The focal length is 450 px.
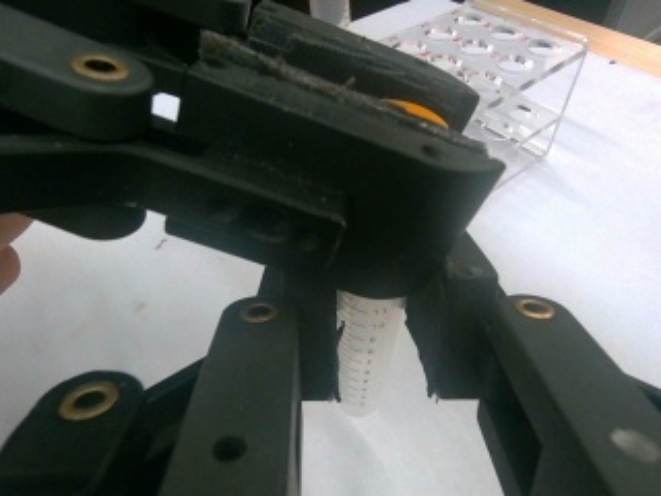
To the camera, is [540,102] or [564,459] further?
[540,102]

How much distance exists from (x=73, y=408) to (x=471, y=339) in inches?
2.78

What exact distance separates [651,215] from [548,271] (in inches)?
3.02

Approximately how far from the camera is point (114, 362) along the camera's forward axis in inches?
7.79

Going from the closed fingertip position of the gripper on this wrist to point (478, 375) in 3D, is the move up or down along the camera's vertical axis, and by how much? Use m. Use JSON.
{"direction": "down", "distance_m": 0.020}

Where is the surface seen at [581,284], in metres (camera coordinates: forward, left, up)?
(0.212, -0.120, -0.017)

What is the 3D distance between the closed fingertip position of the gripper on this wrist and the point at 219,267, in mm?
137

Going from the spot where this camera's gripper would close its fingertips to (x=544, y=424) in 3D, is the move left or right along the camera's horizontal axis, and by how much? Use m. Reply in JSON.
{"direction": "right", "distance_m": 0.020}

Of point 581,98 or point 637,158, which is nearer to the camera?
point 637,158

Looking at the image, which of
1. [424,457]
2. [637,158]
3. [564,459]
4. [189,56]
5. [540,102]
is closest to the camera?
[564,459]

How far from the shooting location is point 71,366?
0.647ft

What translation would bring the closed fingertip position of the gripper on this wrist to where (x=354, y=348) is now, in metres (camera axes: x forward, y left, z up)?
(0.003, 0.005, -0.019)

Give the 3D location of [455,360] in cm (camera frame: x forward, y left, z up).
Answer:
(9.2, -2.6, -2.3)

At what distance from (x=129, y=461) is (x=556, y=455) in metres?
0.059

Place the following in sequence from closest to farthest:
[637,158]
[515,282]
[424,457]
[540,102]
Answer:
[424,457]
[515,282]
[637,158]
[540,102]

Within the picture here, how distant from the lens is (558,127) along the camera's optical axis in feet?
0.935

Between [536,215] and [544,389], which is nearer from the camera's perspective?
[544,389]

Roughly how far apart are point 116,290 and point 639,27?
69.71 inches

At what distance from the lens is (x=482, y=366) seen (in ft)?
0.302

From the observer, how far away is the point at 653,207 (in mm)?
243

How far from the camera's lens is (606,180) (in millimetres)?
259

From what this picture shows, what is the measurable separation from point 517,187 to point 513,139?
1.69 inches

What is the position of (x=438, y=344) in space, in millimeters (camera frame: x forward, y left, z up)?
(91, -22, -20)

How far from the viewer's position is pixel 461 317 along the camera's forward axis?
89mm

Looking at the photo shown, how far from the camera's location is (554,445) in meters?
0.060

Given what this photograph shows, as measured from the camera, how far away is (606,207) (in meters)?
0.245

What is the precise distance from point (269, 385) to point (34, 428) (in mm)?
32
